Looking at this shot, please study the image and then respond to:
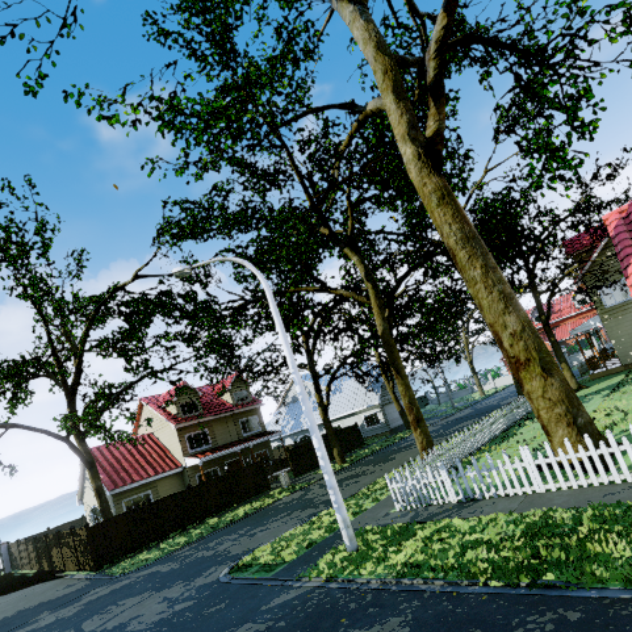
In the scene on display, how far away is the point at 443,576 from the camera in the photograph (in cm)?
724

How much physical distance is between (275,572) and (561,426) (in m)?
8.39

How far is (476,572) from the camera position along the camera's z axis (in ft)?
23.2

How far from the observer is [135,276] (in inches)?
942

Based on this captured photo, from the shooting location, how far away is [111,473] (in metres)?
27.7

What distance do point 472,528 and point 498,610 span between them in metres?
3.21

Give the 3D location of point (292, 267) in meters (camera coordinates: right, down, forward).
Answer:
(-1.16, -2.25, 20.59)

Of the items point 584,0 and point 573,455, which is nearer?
point 573,455

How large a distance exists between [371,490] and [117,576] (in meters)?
11.4

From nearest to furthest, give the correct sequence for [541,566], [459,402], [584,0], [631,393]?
1. [541,566]
2. [584,0]
3. [631,393]
4. [459,402]

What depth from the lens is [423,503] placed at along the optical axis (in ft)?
38.6

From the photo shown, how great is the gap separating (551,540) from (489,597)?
5.99ft

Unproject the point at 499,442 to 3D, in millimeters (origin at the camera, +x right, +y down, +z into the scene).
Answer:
(7684, 5350, 17210)

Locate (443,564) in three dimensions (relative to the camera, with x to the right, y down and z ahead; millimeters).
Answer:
(2410, 4735, 7629)

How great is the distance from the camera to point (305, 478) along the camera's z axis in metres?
27.7

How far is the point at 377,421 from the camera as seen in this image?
40.2 meters

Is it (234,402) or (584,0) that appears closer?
(584,0)

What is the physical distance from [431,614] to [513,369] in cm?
715

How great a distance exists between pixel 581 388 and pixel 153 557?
80.9 feet

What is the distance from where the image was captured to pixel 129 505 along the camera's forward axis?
89.3 feet

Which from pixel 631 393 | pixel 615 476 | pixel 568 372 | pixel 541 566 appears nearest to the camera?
pixel 541 566

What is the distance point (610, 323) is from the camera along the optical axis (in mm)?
26892

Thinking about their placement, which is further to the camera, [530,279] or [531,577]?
[530,279]
